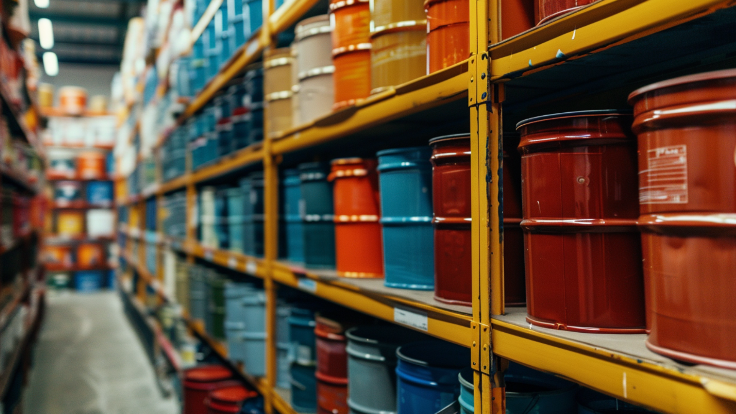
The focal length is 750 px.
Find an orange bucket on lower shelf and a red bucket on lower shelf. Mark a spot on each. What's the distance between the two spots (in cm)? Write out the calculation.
Orange bucket on lower shelf: pixel (357, 218), depth ≈ 216.6 cm
Red bucket on lower shelf: pixel (583, 223), depth ≈ 136.4 cm
Gap in the image plane ≈ 42.5 cm
Depth gap = 216.6 − 136.4 = 80.2 cm
Total distance = √(gap in the image plane² + depth gap²) = √(42.5² + 80.2²) = 90.8 cm
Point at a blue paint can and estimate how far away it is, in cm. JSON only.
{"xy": [407, 217], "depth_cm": 187.9}
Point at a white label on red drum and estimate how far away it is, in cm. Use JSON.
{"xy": [665, 176], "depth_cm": 121.8}
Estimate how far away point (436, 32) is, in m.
1.705
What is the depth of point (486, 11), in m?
1.502
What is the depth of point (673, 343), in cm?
121.4
